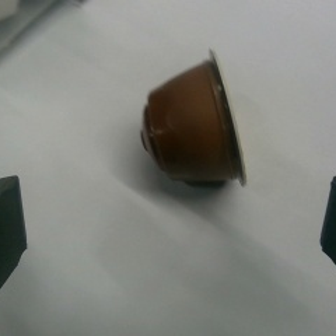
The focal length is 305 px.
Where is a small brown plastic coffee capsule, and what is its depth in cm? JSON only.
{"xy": [192, 126], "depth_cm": 10.4}
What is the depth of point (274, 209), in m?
0.134
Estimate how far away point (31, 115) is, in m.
0.150
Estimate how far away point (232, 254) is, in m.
0.126
